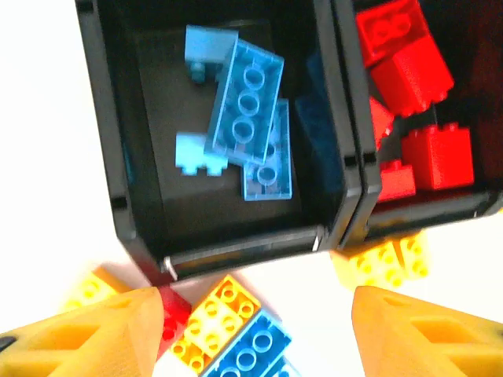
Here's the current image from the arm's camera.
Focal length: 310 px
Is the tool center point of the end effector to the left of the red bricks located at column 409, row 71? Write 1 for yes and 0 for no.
1

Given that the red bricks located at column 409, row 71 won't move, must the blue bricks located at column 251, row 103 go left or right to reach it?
right

